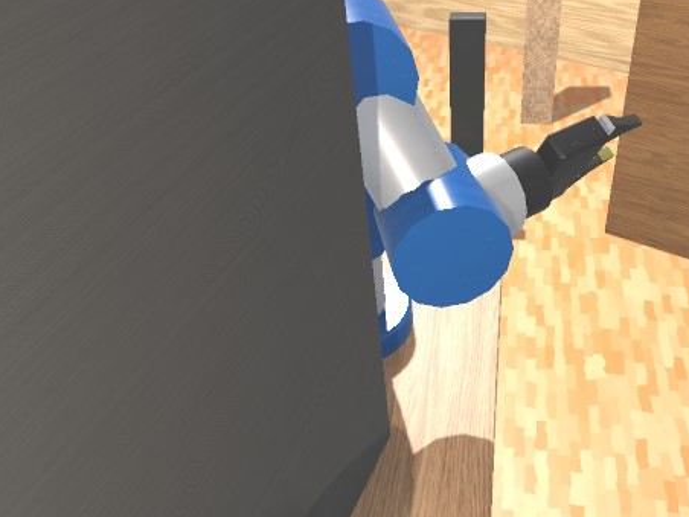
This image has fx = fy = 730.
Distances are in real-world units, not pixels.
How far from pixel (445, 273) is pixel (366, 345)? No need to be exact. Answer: About 9 cm.
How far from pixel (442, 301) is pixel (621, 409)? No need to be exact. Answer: About 128 cm.
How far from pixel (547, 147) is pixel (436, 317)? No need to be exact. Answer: About 26 cm.
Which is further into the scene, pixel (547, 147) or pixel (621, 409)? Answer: Pixel (621, 409).
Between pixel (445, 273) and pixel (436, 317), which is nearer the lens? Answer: Pixel (445, 273).
